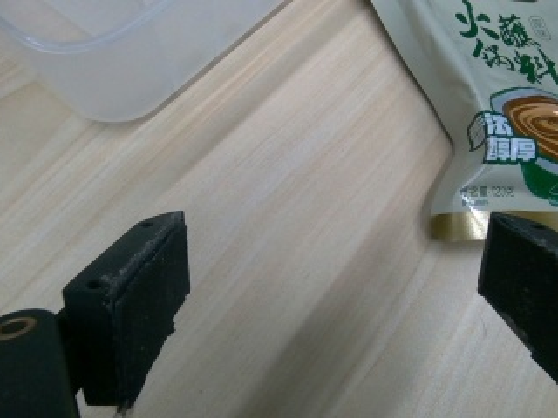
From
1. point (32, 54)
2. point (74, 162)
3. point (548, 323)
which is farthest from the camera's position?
point (74, 162)

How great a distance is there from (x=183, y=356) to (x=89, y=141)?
0.09 m

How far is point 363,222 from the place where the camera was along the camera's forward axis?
0.15m

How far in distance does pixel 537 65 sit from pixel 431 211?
0.322 ft

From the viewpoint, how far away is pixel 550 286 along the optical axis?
0.215ft

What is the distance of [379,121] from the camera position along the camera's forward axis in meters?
0.17

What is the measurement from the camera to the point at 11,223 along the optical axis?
0.477 ft

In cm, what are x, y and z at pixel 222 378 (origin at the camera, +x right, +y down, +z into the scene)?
(-1.9, 5.7, 12.7)

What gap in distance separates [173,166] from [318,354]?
92mm

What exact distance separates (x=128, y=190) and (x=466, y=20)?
177 mm

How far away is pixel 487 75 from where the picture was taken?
159 mm

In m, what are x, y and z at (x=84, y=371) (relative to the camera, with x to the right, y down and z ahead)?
(-0.034, 0.028, 0.068)

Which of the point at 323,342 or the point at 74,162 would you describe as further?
the point at 74,162

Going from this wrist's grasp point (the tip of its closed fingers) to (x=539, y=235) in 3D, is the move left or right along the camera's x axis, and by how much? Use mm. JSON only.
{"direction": "right", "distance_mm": 32}

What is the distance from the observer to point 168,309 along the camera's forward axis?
0.280ft

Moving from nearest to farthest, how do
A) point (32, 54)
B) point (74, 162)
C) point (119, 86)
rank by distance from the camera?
point (32, 54) < point (119, 86) < point (74, 162)

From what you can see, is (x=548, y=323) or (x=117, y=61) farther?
(x=117, y=61)

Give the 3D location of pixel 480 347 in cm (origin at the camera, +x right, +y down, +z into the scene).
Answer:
(7.3, 5.0, 13.2)

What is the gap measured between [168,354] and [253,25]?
14.5cm

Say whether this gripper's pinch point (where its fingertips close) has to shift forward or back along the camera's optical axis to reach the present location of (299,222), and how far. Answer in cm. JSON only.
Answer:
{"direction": "forward", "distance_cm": 3.6}

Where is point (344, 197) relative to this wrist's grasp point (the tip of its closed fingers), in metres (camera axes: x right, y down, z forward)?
(0.010, -0.012, 0.041)

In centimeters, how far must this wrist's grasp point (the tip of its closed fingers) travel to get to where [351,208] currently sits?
4.2

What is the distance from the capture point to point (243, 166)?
15.7 cm

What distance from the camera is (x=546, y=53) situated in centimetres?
17.7

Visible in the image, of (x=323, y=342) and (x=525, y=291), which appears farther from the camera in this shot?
(x=323, y=342)

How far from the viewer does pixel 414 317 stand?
0.446ft

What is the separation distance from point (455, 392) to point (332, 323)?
0.05m
